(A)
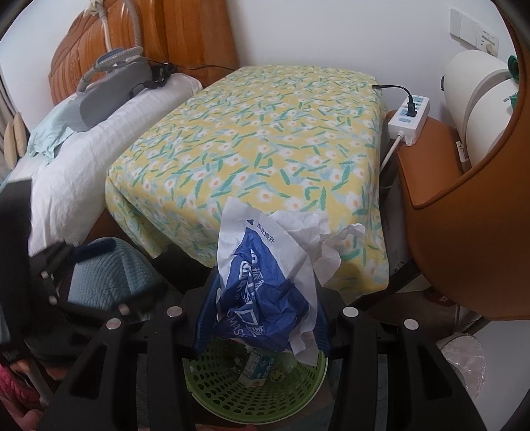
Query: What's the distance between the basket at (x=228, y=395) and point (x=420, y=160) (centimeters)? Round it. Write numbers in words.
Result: Fifty-eight centimetres
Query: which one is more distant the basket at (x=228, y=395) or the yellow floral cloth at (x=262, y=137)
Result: The basket
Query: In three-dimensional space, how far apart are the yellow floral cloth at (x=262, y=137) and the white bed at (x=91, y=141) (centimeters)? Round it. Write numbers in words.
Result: Thirty-four centimetres
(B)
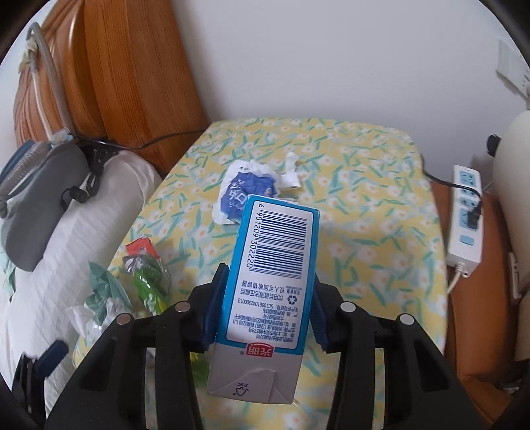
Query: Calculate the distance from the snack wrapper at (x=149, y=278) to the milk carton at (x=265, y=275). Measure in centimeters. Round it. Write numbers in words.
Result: Thirteen centimetres
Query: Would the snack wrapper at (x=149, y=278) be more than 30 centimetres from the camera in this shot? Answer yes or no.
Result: No
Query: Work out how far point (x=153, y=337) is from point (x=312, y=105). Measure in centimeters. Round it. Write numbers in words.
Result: Forty centimetres
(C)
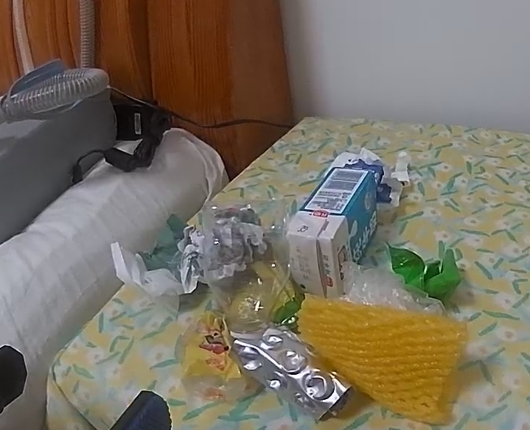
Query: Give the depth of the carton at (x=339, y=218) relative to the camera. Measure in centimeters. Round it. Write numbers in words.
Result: Thirty-four centimetres
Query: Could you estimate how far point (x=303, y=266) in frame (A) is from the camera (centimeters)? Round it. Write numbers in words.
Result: Nine centimetres
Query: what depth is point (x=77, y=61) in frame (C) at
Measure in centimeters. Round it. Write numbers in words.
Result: Sixty-three centimetres
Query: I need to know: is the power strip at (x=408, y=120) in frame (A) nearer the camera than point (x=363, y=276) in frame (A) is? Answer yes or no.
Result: No
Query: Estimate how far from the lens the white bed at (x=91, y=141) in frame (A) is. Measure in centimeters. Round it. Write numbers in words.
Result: Twenty-nine centimetres
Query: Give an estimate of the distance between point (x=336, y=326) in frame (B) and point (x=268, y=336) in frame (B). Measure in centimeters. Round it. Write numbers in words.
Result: Three centimetres
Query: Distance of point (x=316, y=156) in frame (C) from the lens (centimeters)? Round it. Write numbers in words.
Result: Fifty-seven centimetres
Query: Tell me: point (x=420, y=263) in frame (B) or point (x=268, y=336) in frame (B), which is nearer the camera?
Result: Point (x=268, y=336) in frame (B)
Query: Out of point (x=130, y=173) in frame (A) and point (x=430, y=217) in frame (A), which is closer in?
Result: Point (x=430, y=217) in frame (A)
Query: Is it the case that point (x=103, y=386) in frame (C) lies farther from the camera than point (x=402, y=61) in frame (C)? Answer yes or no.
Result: No
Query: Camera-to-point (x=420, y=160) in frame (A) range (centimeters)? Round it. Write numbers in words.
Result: Twenty-eight centimetres
